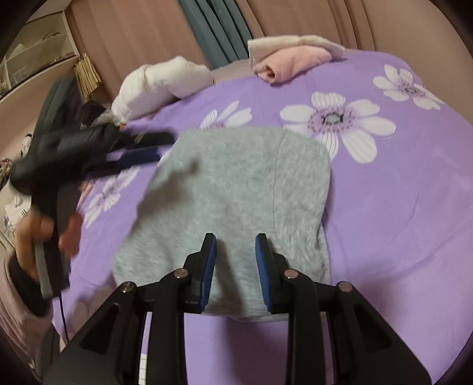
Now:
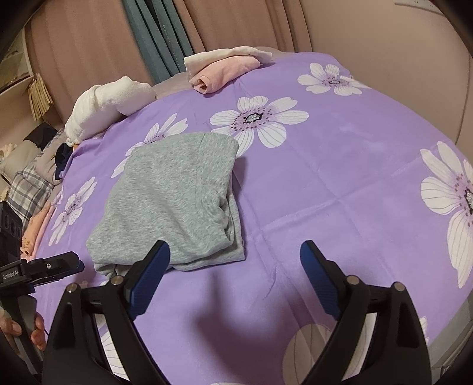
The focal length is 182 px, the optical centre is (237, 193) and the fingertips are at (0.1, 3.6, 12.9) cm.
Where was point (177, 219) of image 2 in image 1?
[241, 245]
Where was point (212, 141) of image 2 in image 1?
[297, 143]
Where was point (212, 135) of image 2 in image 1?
[296, 135]
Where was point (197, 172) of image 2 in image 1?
[275, 183]
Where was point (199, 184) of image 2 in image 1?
[279, 201]
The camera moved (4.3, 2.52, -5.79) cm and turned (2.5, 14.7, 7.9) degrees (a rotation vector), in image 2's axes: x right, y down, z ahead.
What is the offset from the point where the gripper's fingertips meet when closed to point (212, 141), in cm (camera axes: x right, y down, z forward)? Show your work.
Same point in image 1: (297, 143)
Lens distortion: too large to triangulate
Depth: about 24.7 cm
Right of the camera: about -3.4 cm
Down from the camera: about -7.3 cm
From the fingertips = (right, down, depth) - fingertips = (-3.4, -7.3, 24.7) - (0.1, 3.6, 12.9) = (-3.5, -10.9, 11.8) cm
Would closing now pinch that exact spot? no
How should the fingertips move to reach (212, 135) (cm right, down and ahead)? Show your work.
Same point in image 1: (296, 135)
Lens distortion: too large to triangulate
Depth: about 25.3 cm
Right of the camera: about -3.6 cm
Down from the camera: about -8.4 cm
From the fingertips = (right, down, depth) - fingertips = (-3.6, -8.4, 25.3) - (0.1, 3.6, 12.9) = (-3.7, -12.0, 12.4) cm
Would closing now pinch that exact spot? no
